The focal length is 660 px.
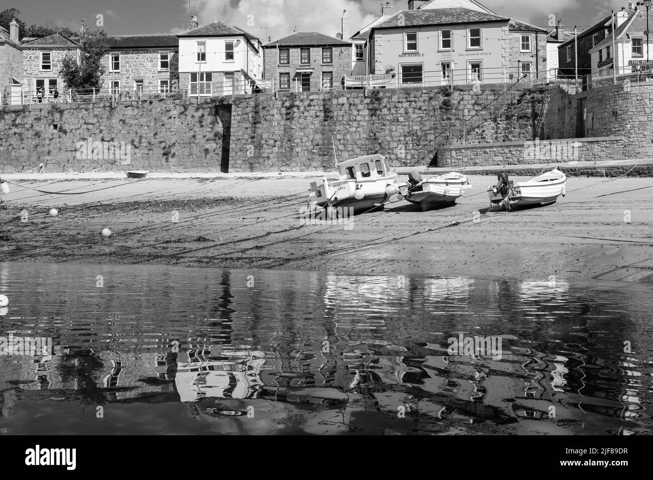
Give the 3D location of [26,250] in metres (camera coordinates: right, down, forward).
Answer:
(-8.49, 0.29, 18.70)

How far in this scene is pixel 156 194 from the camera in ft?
90.3

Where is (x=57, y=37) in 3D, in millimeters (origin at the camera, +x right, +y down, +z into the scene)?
(-20915, -15721, 51312)

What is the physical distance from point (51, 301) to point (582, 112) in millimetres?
24768

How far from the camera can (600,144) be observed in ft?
82.8

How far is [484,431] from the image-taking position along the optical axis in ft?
14.8

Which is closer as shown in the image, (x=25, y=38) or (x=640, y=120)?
(x=640, y=120)

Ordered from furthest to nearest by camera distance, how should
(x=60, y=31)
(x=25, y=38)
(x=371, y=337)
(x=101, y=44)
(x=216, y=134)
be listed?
(x=60, y=31) → (x=25, y=38) → (x=101, y=44) → (x=216, y=134) → (x=371, y=337)

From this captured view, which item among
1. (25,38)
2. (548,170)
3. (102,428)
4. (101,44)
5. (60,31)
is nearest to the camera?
(102,428)

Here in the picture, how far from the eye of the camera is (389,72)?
40.3 meters

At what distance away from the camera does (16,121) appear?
36656mm

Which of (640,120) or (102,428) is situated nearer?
(102,428)

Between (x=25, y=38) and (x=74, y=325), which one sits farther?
(x=25, y=38)

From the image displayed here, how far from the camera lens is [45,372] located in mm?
6055

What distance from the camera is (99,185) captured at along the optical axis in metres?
30.0

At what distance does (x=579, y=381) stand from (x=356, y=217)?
50.0 ft

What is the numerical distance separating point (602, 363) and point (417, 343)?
1.94 meters

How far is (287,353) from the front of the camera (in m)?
6.83

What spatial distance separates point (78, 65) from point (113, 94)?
1065 centimetres

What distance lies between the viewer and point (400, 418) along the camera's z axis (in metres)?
4.76

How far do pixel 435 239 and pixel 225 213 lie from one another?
7.94 metres

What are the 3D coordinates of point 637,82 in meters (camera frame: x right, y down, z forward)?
(12.37, -6.27, 26.28)

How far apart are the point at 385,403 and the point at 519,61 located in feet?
142
